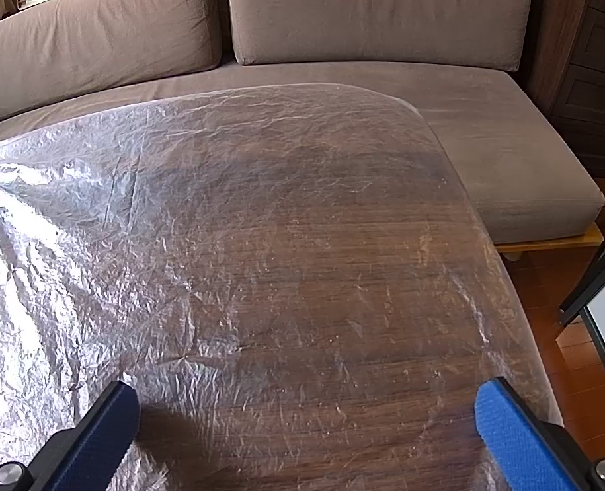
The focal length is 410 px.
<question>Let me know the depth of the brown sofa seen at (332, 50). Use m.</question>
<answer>Somewhere near 1.111 metres.</answer>
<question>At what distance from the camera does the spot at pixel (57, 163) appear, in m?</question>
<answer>0.187 metres, roughly.</answer>
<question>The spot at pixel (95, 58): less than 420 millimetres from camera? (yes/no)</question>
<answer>no</answer>
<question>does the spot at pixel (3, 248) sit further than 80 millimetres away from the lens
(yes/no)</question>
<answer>yes</answer>
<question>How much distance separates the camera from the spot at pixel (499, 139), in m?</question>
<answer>I'd say 0.913 metres.</answer>
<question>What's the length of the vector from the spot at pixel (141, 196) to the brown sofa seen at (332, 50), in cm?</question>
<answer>About 110.8 centimetres, straight-line.</answer>
